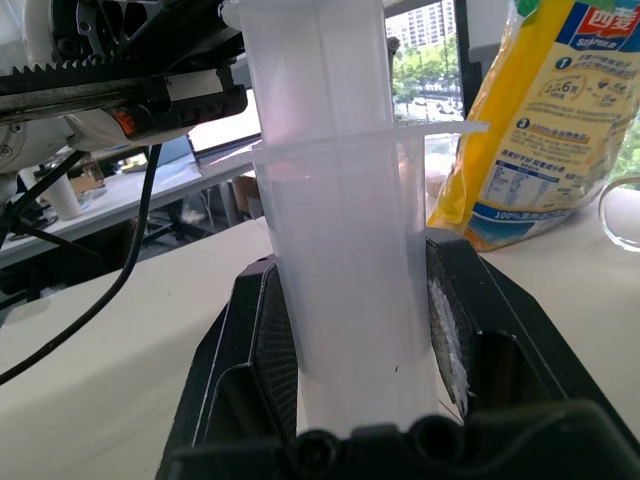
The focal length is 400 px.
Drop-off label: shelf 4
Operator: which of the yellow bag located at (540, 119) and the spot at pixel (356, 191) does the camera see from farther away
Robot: The yellow bag located at (540, 119)
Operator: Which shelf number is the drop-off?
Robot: Shelf 4
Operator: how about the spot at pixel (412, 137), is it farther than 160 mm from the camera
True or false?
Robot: False
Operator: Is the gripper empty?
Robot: No, it is holding a translucent plastic container.
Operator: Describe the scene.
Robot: A black gripper holds translucent plastic containers, one nested in the other, above a white table. A yellow package stands to the right, and robotic equipment with a black cable is at the left. Desks and a window with trees outside are in the background.
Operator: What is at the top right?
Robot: A yellow plastic package with printed text
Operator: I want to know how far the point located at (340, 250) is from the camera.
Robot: 79 mm
